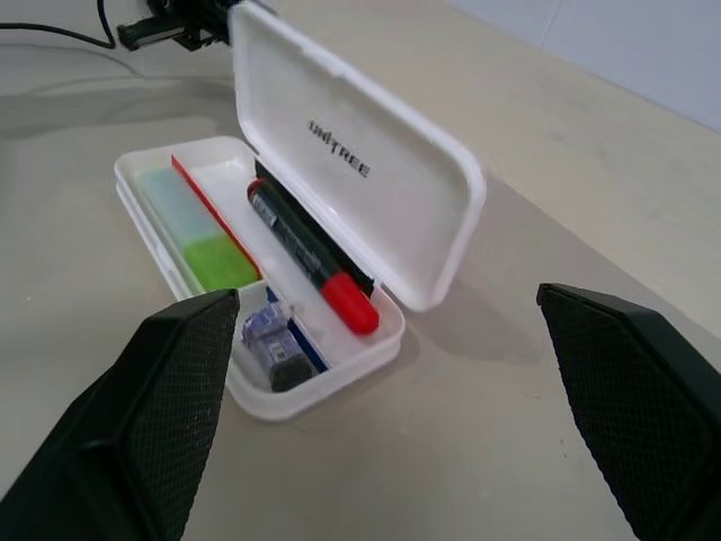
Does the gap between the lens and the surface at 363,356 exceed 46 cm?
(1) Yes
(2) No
(2) No
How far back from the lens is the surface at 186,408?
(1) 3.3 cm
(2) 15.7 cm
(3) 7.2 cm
(3) 7.2 cm
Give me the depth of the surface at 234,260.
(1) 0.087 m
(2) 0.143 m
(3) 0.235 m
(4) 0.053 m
(3) 0.235 m
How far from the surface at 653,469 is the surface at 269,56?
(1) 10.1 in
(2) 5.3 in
(1) 10.1 in
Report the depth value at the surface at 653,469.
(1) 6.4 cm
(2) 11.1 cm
(1) 6.4 cm
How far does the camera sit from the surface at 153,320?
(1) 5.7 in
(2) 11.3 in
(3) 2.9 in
(3) 2.9 in
